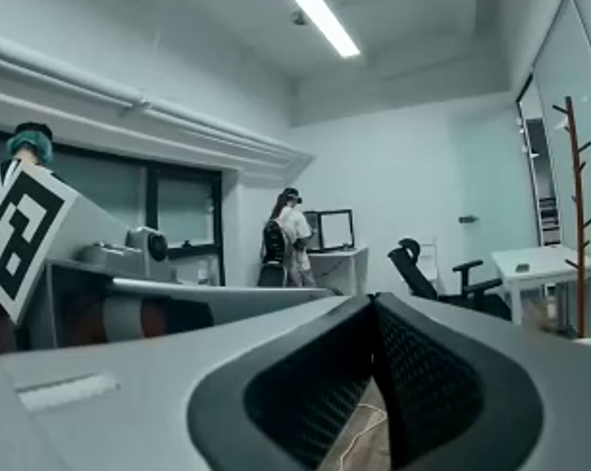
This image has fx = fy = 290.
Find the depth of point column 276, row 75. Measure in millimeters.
3793 millimeters
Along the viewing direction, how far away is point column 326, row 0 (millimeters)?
1745 millimeters
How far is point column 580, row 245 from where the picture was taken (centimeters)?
103.3 centimeters
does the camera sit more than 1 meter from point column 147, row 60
Yes
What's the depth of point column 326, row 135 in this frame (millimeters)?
3943 millimeters
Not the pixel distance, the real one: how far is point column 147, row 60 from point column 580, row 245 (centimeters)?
345.8 centimeters
